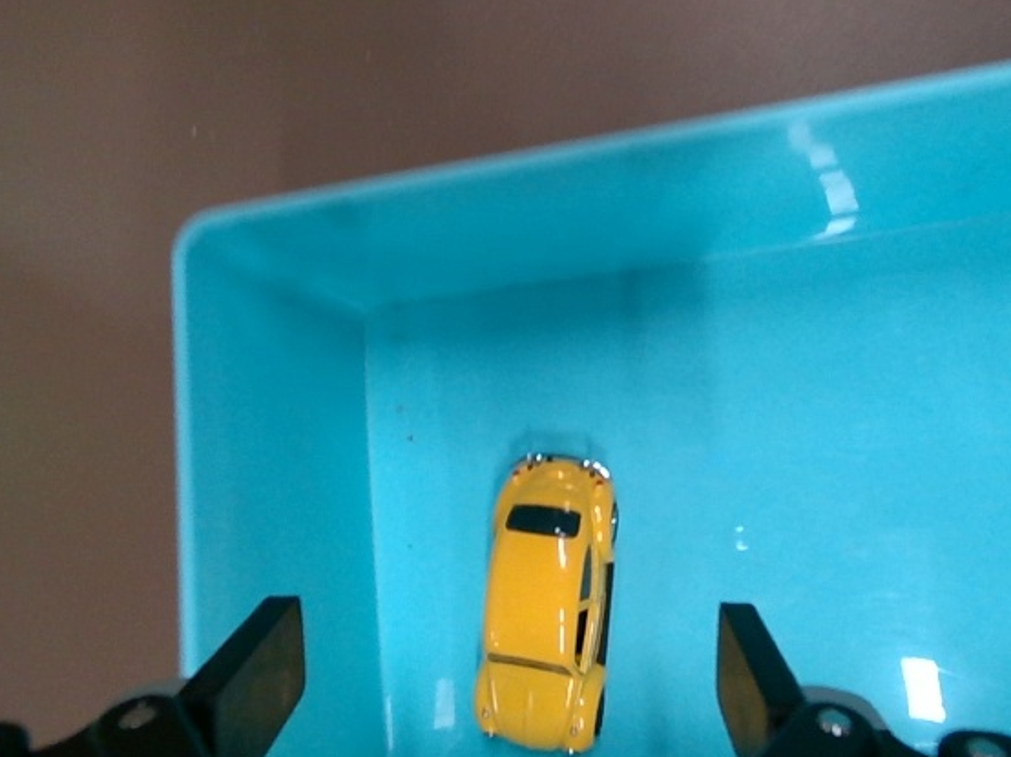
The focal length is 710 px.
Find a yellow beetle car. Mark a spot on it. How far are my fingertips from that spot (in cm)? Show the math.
Where the fingertips would meet: at (516, 617), depth ≈ 16.4 cm
Yellow beetle car: at (555, 517), depth ≈ 26.0 cm
Ahead = object depth - fingertip depth = 26.0 - 16.4 = 9.6 cm
Right of the fingertips ≈ 0.8 cm
Down from the fingertips ≈ -0.2 cm
Distance = √(ahead² + right² + down²) = √(9.6² + 0.8² + (-0.2)²) = 9.6 cm
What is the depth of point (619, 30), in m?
0.30
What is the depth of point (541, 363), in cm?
29.4
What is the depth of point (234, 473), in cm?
22.6
